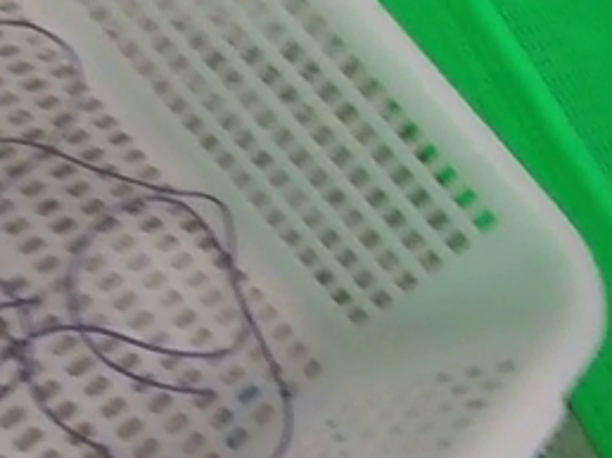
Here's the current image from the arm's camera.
Find the distance between the surface at (392, 100) and the camera. Use meters. Format: JSON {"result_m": 0.341}
What distance separates the surface at (126, 5) from the camera, in meters? Format: JSON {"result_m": 0.381}
What is the distance between the surface at (383, 81) and the surface at (212, 119), measured point to point, in meters? Format: JSON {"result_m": 0.078}
Measure how far the surface at (333, 10) and the surface at (236, 295) are from each other. Use meters. Format: JSON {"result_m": 0.117}
At what distance from the camera does the surface at (212, 119) appear, in meters? Format: JSON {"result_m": 0.380}
